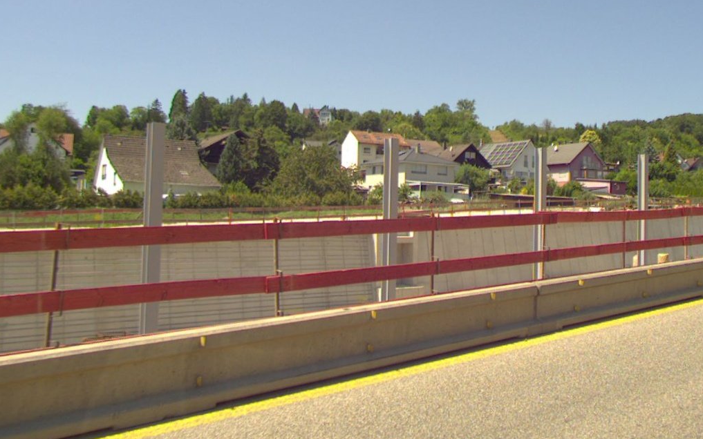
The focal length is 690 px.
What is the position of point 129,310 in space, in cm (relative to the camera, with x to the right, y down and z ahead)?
(-1007, 395, 3212)

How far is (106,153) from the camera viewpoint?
230ft

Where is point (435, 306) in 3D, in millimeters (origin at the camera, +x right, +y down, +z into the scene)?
(5182, 5146, 42392)

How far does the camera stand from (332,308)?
3866 centimetres

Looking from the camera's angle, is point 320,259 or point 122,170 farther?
point 122,170

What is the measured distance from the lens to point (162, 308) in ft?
108

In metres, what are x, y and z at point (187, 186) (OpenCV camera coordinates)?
(-15.87, -3.10, 67.57)

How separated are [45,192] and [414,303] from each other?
1141 inches

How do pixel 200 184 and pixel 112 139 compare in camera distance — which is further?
pixel 112 139

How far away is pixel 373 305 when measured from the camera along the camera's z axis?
4036cm

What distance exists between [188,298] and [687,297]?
27874 millimetres

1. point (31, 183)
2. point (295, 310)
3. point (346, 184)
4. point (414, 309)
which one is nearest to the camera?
point (295, 310)

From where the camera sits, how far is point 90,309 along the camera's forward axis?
3116 cm

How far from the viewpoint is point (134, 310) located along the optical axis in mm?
32227

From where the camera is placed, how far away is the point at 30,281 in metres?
29.9

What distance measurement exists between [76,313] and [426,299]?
20653 millimetres

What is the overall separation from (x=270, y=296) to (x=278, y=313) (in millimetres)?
966

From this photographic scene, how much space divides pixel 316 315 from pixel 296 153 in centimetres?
3953

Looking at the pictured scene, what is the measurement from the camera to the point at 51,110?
70111mm

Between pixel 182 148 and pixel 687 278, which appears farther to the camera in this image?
pixel 182 148

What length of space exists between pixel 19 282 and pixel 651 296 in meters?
27.7

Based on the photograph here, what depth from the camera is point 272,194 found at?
64.2 metres

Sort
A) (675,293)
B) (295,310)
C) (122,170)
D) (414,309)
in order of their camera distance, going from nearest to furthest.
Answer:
(675,293) → (295,310) → (414,309) → (122,170)
